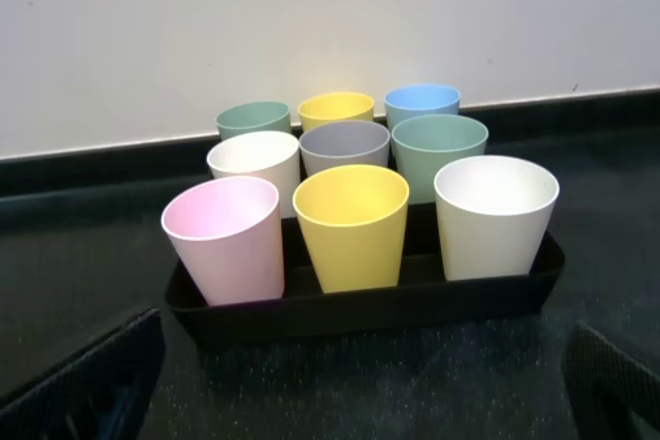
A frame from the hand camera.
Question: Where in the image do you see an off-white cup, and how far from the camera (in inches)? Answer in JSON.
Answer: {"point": [496, 219], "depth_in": 9.5}

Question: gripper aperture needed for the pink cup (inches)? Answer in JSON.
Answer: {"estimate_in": 2.7}

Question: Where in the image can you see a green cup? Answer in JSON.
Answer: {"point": [440, 152]}

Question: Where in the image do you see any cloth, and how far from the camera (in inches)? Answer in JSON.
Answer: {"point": null, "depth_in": null}

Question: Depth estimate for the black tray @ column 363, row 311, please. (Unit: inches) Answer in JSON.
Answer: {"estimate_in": 10.7}

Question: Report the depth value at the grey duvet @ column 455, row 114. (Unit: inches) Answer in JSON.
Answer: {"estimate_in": null}

